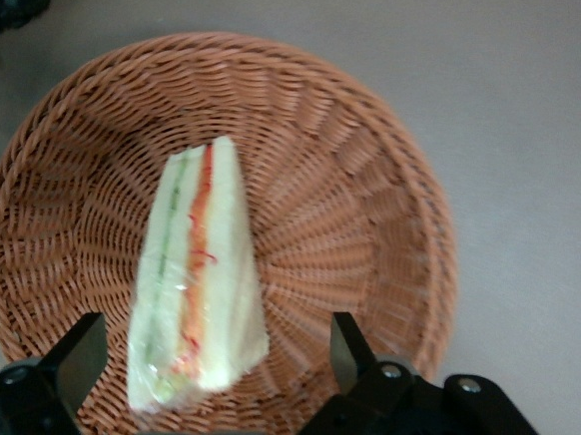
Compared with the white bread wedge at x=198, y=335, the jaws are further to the right in the image.
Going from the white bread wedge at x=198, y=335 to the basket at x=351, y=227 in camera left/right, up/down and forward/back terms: 9 cm right, 4 cm up and 9 cm forward.
